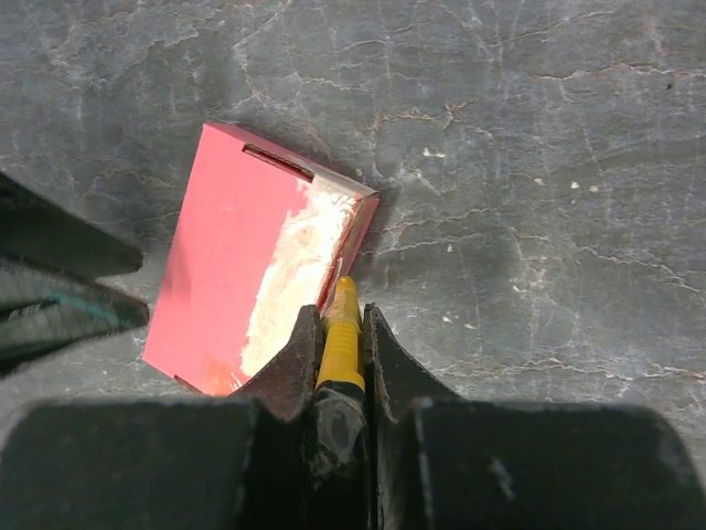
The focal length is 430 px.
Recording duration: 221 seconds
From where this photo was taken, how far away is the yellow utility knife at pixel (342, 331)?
4.5 in.
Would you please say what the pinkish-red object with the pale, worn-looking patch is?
A box
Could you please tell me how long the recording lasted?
The recording lasted 221 seconds.
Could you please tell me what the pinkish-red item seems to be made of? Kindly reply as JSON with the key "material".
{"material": "cardboard"}
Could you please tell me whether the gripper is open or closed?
The gripper is closed around a yellow object.
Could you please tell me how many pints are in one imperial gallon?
8 pints
